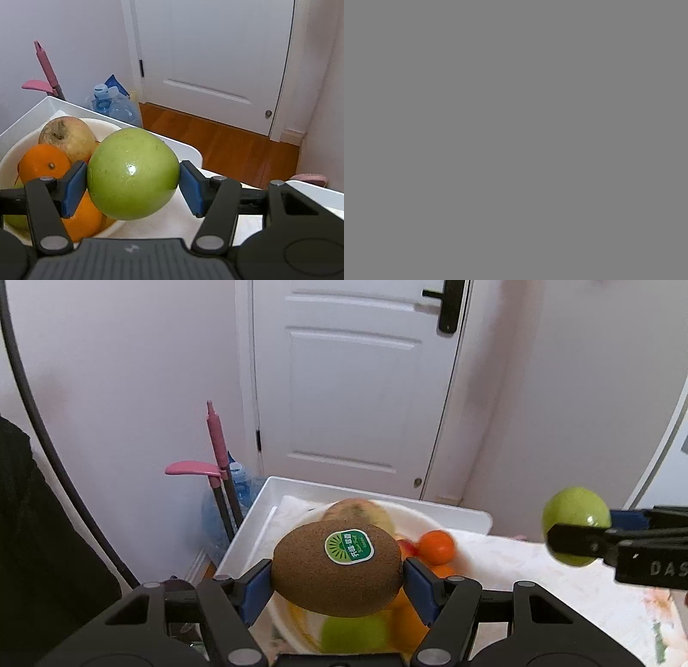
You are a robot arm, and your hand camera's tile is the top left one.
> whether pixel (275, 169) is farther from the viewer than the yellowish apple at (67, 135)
yes
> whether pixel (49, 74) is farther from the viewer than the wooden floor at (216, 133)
no
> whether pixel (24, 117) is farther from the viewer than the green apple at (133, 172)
yes
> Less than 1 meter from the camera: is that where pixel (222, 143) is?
no
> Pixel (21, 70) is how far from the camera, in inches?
32.1 inches
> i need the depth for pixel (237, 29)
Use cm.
105.6 centimeters
